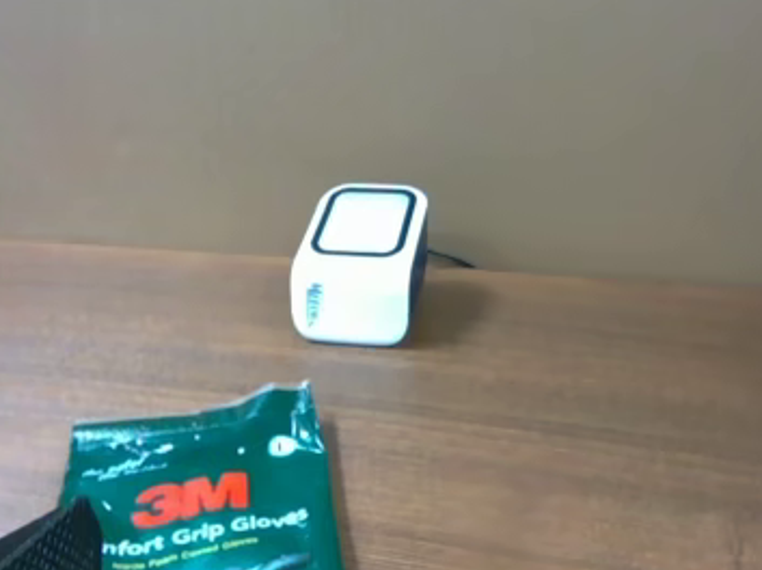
Determine the axial distance between the fingertips and the teal packet. A rough figure will do. Write numbers in words.
Seventeen centimetres
How far ahead of the fingertips is the scanner, measured along the gripper's pointing direction? A rough figure will do. Write numbers in words.
Thirty-nine centimetres
lateral offset of the scanner from the gripper fingers? A rough figure will do. Write numbers in words.
Left six centimetres
To center the gripper on the teal packet, go left or right?
Left
